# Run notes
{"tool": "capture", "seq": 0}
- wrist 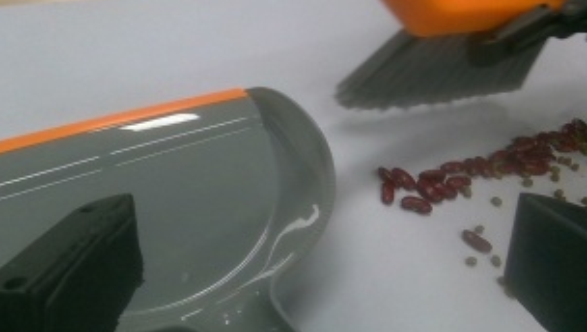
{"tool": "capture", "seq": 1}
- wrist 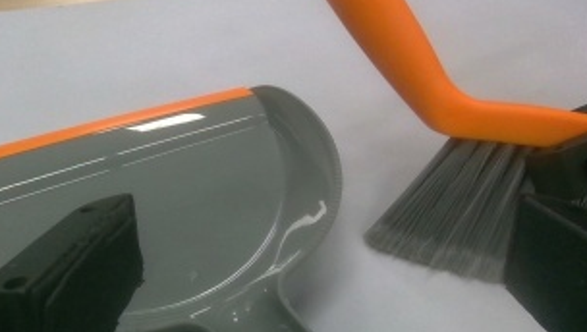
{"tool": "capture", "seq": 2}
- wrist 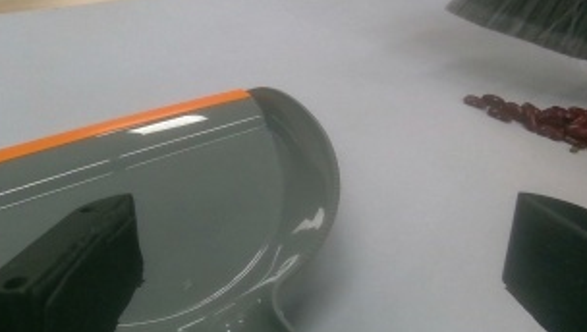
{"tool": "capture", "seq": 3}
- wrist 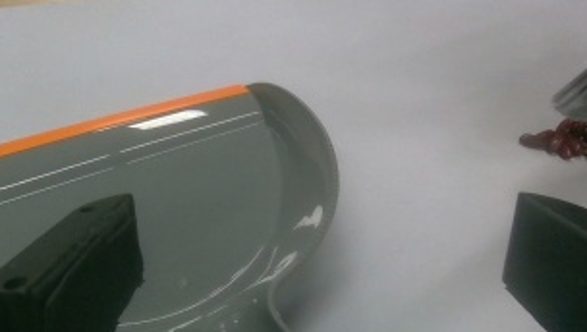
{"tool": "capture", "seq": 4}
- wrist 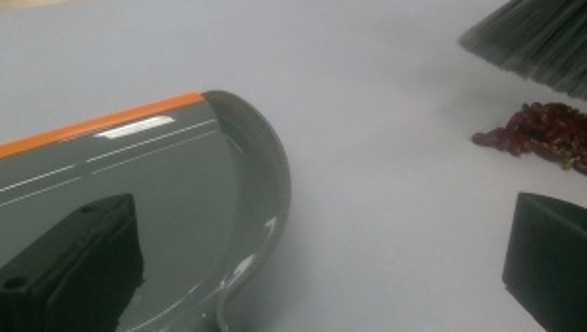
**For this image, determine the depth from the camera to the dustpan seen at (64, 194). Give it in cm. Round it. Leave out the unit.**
19

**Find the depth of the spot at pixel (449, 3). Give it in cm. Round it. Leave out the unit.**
43

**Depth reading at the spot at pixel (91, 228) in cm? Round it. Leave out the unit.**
7

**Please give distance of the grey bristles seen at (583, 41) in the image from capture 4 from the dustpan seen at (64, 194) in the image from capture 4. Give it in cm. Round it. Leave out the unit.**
29

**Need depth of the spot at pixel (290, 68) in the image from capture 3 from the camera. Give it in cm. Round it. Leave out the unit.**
29

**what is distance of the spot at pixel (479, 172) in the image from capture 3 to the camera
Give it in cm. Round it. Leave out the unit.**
23

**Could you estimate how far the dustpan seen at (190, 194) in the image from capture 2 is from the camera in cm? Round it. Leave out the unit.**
20

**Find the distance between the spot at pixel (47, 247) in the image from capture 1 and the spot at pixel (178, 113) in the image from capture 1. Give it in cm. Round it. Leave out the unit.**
18

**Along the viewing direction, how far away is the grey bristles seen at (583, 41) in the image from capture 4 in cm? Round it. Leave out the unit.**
24

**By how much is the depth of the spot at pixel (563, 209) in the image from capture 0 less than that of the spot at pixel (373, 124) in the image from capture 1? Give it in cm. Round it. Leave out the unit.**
18

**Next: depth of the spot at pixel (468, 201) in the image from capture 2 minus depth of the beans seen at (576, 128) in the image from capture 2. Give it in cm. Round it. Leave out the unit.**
-5

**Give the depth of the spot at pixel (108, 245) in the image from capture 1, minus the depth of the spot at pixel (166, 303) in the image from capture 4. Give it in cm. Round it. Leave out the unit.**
-8

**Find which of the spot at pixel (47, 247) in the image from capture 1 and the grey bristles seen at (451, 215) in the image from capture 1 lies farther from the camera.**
grey bristles seen at (451, 215) in the image from capture 1

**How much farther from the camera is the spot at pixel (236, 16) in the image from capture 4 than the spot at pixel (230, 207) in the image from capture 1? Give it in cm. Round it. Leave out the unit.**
15

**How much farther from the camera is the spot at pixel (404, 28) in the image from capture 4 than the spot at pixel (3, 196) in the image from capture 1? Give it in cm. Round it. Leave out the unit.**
19

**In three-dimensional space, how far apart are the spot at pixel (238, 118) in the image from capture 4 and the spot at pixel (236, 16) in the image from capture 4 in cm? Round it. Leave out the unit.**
16

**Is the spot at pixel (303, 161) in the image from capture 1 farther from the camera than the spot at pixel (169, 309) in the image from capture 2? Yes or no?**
Yes.

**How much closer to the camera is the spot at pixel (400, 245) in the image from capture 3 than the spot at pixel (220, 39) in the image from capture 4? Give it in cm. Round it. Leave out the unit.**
13

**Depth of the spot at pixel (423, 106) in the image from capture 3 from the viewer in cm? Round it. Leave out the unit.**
27

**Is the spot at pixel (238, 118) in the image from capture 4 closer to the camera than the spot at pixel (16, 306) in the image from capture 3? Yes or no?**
No.

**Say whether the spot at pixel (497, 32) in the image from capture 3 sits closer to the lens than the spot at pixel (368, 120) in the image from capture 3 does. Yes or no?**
No.

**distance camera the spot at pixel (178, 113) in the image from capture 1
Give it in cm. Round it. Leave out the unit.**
24

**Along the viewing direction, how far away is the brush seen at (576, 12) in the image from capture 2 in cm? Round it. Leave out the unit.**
27

